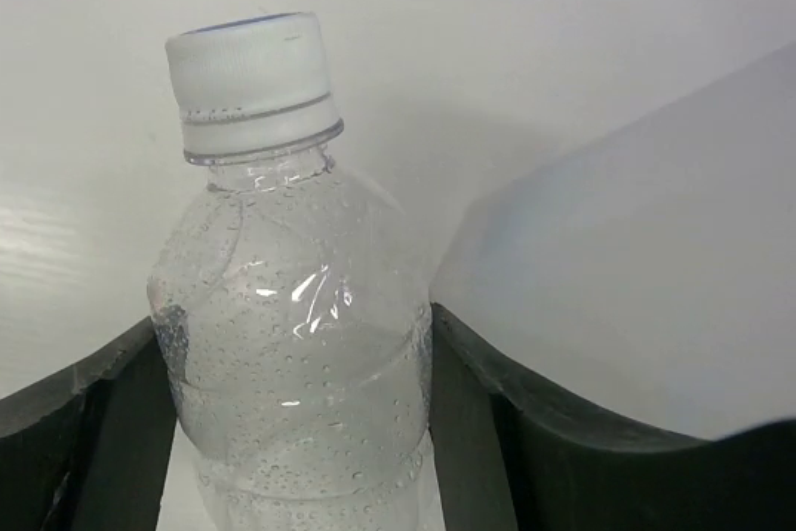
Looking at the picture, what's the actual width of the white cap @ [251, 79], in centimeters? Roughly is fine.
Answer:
3 cm
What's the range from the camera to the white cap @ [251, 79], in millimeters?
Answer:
109 mm
